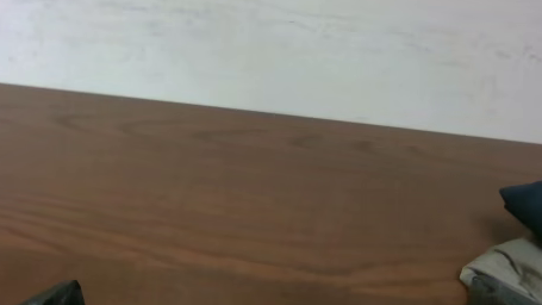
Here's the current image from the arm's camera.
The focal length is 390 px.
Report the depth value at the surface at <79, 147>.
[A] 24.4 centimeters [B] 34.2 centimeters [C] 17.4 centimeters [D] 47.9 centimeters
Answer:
D
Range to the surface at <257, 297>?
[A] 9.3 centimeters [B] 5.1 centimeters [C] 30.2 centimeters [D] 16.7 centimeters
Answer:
C
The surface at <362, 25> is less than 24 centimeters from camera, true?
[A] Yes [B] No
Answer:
B
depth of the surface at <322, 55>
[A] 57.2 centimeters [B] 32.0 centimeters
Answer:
A
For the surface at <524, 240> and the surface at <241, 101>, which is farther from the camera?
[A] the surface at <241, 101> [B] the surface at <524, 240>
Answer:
A
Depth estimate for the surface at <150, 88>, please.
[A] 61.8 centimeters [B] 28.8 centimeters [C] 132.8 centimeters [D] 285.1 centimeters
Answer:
A
